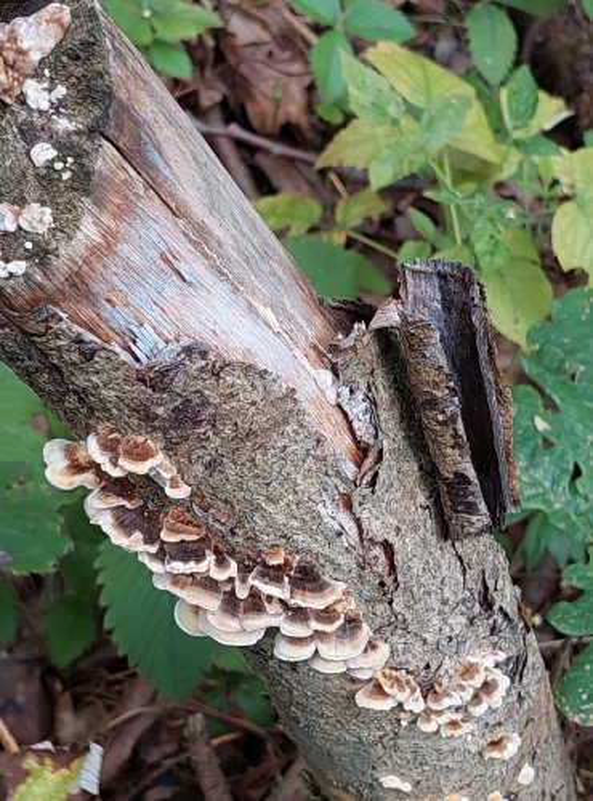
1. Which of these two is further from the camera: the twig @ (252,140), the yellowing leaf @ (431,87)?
The more distant is the twig.
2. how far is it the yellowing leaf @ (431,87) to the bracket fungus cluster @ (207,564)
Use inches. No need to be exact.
13 inches
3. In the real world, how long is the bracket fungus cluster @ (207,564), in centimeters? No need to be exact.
close to 12 centimeters
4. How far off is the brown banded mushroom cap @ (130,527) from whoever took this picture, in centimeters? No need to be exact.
42 centimeters or so.
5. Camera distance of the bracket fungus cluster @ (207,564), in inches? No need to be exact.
I'd estimate 17 inches.
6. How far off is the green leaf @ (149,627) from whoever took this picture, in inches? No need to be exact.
Roughly 24 inches from the viewpoint.
